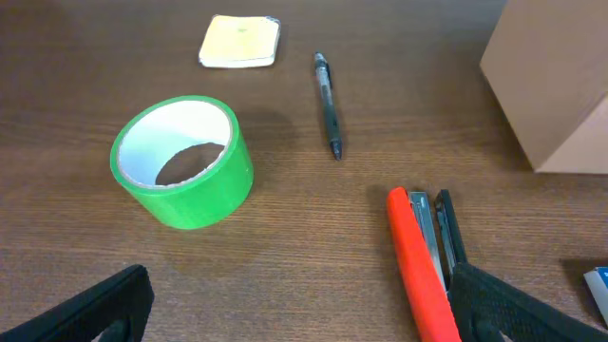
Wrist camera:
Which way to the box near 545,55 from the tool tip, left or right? right
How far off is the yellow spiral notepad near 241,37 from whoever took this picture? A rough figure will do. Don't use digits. three hundred forty-nine millimetres
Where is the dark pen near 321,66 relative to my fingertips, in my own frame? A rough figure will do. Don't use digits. seventeen millimetres to the right / thirty millimetres up / two hundred fifty-seven millimetres forward
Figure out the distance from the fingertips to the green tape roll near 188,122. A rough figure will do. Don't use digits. one hundred ninety-two millimetres
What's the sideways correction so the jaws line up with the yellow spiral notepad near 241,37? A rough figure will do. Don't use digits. seventy-two millimetres to the left
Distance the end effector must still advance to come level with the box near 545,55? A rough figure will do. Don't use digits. one hundred forty-five millimetres
